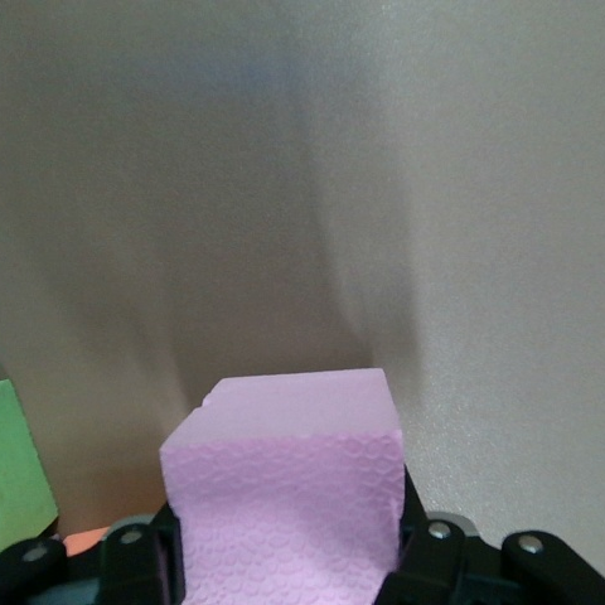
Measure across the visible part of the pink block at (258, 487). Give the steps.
Real size: about 5.7 cm
Endpoints: (167, 487), (402, 487)
Size in the image = 402 - 167 = 235 px
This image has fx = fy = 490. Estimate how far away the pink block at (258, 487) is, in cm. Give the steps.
Distance from the camera = focal length * real size / size in the image = 490 * 5.7 / 235 = 11.9 cm
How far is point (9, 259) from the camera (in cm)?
18.8
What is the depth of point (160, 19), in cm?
17.8
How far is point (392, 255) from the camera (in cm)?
18.6
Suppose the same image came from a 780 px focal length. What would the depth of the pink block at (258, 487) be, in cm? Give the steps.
Distance from the camera = focal length * real size / size in the image = 780 * 5.7 / 235 = 18.9 cm
